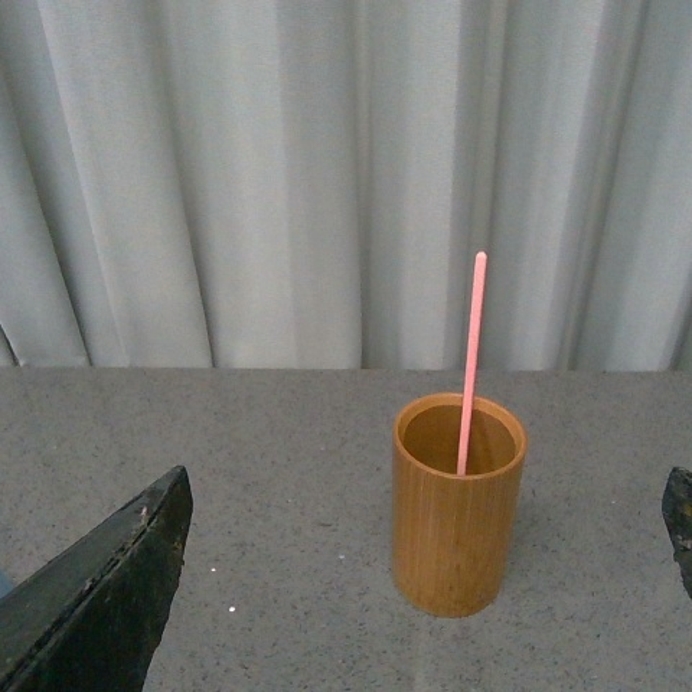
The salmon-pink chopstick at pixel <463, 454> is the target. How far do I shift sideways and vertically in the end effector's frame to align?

0.053 metres right and 0.177 metres down.

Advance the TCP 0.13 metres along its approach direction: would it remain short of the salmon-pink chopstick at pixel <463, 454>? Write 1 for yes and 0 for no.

1

